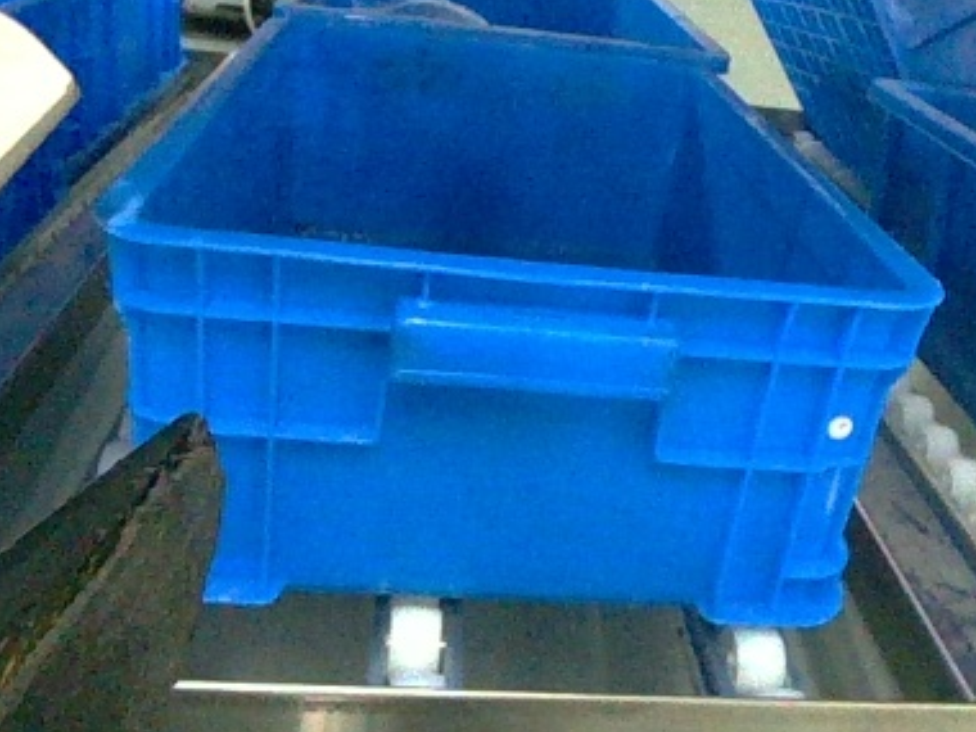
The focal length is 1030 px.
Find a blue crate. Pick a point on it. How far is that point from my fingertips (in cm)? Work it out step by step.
Where the fingertips would meet: at (638, 466), depth ≈ 10.1 cm
Blue crate: at (520, 322), depth ≈ 36.3 cm
Forward = object depth - fingertip depth = 36.3 - 10.1 = 26.2 cm
Right of the fingertips ≈ -1.9 cm
Down from the fingertips ≈ 0.8 cm
Distance = √(forward² + right² + down²) = √(26.2² + (-1.9)² + 0.8²) = 26.3 cm
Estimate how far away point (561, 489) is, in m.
0.41
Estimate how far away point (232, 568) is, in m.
0.41
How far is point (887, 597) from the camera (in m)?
0.47
